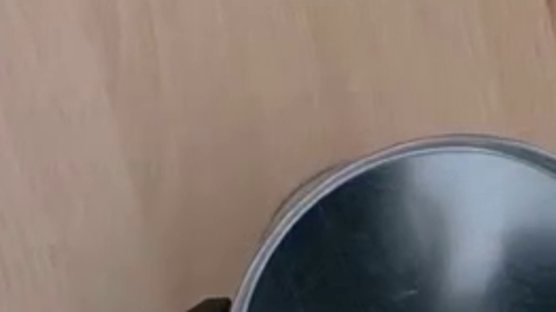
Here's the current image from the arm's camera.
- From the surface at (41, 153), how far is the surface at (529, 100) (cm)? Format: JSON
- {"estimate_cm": 13.4}
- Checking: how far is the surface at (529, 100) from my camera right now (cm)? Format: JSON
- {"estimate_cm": 19.1}
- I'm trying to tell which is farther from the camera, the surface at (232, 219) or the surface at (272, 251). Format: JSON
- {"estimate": "surface at (232, 219)"}
